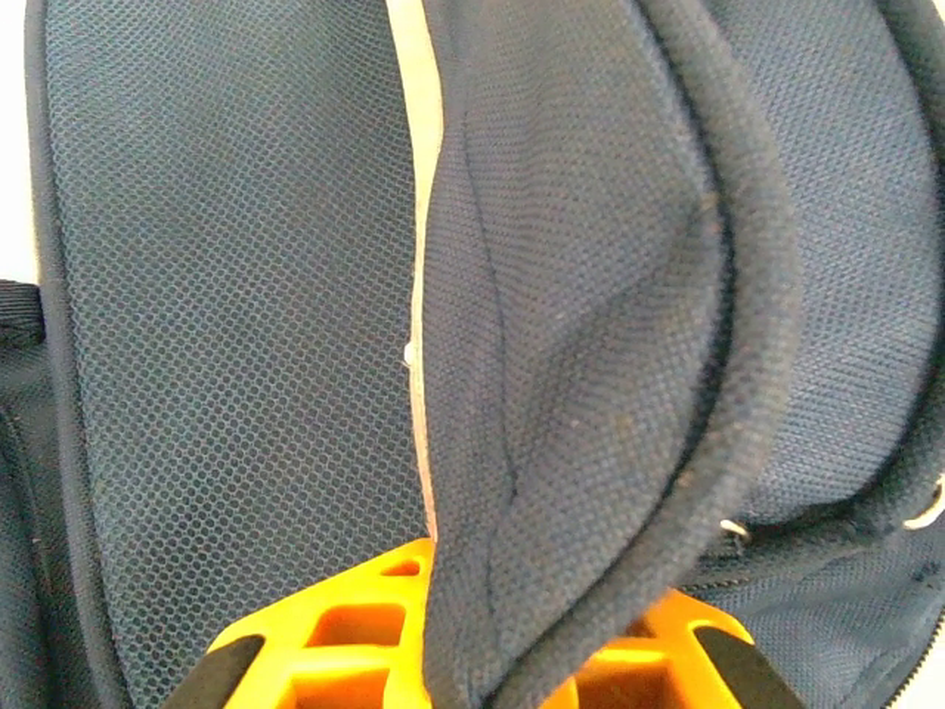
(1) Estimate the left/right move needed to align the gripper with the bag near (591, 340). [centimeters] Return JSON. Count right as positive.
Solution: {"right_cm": 1.2}
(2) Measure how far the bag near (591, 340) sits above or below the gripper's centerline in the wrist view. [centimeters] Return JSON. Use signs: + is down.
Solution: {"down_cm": -4.8}
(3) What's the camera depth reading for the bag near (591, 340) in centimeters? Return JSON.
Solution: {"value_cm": 5.7}
